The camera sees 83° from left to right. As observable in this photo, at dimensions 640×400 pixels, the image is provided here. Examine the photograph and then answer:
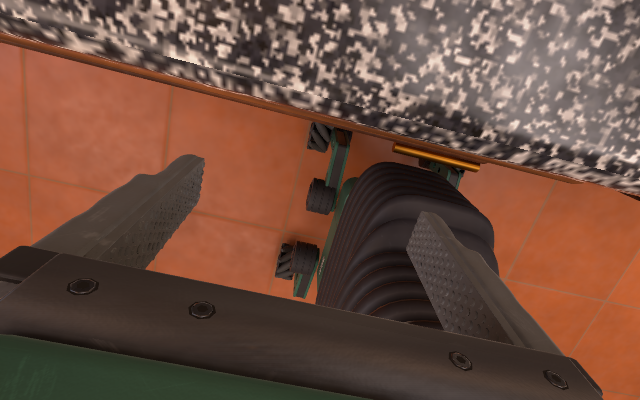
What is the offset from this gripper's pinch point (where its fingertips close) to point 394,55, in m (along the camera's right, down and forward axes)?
(0.049, -0.089, 0.030)

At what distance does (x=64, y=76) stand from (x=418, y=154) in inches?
41.43

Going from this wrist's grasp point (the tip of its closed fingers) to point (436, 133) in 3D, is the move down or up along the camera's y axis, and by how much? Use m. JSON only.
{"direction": "up", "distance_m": 0.047}

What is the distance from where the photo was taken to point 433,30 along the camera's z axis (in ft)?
0.691

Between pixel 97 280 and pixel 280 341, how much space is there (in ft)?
0.115

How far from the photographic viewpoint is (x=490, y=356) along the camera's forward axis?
0.245ft

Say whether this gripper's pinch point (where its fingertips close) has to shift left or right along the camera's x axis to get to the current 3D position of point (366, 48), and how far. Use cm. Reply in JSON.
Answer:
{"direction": "right", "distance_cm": 3.2}

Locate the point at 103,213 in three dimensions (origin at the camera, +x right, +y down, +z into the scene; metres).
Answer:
(-0.063, 0.004, 0.106)

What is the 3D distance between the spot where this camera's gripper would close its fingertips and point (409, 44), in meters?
0.114

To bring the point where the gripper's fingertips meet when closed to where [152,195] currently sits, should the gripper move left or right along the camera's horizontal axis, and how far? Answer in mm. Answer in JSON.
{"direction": "left", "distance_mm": 53}

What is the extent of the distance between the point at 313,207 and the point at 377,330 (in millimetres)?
852

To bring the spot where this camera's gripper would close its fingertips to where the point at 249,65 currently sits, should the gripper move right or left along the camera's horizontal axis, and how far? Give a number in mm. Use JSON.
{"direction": "left", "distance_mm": 38}

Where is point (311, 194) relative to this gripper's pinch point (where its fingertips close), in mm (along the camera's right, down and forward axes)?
(-17, -17, 725)

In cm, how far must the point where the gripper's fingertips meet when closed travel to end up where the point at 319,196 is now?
72.7

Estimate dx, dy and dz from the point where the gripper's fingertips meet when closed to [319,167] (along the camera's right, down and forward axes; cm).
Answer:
(0.3, -10.9, 99.1)

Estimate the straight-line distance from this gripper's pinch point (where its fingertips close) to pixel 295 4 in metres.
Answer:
0.115

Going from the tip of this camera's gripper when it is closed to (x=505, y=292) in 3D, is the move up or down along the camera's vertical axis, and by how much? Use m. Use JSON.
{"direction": "down", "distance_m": 0.029}

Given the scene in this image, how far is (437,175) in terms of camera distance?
0.808m

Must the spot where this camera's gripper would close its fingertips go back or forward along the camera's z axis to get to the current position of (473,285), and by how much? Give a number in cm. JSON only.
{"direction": "back", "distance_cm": 5.9}

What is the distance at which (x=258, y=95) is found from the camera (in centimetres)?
23.6
